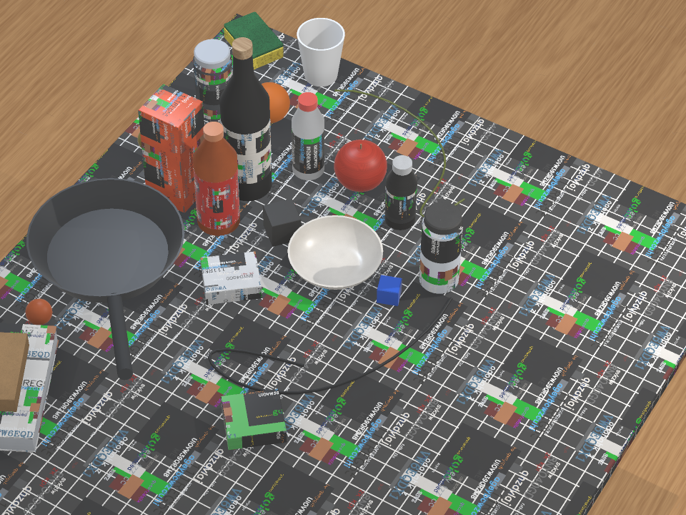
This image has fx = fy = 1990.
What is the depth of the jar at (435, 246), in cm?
295.9
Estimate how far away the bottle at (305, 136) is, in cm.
301.5
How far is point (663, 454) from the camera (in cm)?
383.9
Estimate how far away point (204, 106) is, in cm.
321.8
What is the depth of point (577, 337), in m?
2.959
